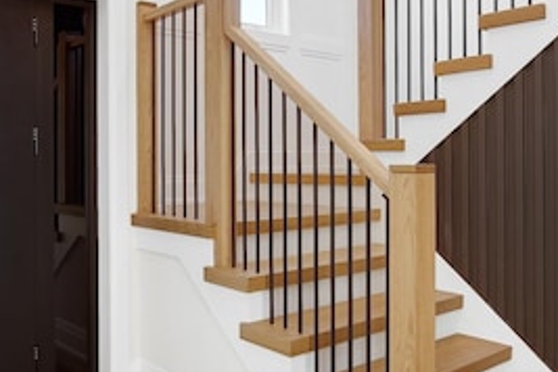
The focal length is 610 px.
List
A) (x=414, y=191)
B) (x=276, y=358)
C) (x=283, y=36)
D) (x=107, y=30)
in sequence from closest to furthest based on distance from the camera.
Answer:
1. (x=414, y=191)
2. (x=276, y=358)
3. (x=107, y=30)
4. (x=283, y=36)

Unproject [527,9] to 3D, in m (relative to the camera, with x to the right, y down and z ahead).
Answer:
(1.09, -0.78, 2.71)

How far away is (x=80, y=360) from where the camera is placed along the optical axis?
3.16 meters

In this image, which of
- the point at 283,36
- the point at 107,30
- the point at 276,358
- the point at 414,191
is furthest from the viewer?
the point at 283,36

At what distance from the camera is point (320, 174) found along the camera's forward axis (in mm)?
3867

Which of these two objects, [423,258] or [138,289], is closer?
[423,258]

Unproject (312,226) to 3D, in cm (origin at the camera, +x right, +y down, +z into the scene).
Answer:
(16, 20, 306)

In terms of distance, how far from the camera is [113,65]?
3083mm

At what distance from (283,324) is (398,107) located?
1.39 metres

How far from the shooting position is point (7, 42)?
9.32ft

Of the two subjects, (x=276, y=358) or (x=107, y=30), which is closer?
(x=276, y=358)

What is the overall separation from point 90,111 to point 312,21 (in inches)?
84.4

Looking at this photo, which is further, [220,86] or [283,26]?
[283,26]

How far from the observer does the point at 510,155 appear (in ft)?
9.39

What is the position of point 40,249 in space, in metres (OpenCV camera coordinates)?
(-1.20, 0.31, 3.00)

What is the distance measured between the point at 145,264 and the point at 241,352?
850 mm

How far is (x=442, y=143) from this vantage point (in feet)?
10.3

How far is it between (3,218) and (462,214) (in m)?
2.25

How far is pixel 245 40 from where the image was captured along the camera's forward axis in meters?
2.58

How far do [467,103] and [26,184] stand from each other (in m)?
2.20

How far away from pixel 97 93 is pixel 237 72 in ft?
2.74

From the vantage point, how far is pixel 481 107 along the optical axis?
297cm

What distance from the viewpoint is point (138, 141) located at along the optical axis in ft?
10.4
